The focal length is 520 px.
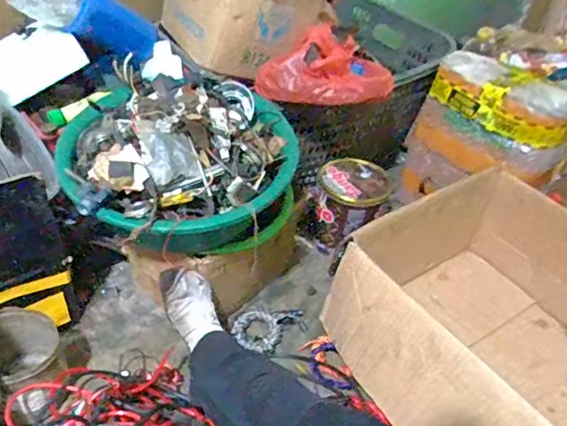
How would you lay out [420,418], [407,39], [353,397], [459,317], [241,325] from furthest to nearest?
1. [407,39]
2. [459,317]
3. [241,325]
4. [353,397]
5. [420,418]

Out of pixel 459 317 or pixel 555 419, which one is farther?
pixel 459 317

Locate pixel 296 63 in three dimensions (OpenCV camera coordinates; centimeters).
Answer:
(1.9, -24.0, 86.7)

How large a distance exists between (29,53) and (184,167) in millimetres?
437

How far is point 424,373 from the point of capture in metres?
0.74

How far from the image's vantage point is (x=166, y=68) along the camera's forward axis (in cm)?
99.6

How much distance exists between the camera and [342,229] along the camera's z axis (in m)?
1.06

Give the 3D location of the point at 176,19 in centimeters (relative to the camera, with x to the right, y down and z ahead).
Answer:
(-21.5, -38.2, 104.8)

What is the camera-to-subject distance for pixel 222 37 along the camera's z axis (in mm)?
953

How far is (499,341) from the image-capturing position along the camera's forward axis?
963mm

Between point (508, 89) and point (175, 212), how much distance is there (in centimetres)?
68.8

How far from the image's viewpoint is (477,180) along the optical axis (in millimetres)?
993

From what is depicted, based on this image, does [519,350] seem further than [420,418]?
Yes

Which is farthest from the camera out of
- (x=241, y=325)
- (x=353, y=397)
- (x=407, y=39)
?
(x=407, y=39)

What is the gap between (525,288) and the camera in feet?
3.36

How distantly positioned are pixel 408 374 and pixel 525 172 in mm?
518

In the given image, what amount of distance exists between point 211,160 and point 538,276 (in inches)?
25.78

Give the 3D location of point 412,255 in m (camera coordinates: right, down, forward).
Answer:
(0.256, 0.088, 1.073)

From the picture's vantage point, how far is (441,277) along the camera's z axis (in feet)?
3.55

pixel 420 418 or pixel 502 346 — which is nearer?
pixel 420 418

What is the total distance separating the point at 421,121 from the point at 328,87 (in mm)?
388

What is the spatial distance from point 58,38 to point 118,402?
633 millimetres

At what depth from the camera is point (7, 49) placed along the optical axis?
88.3cm
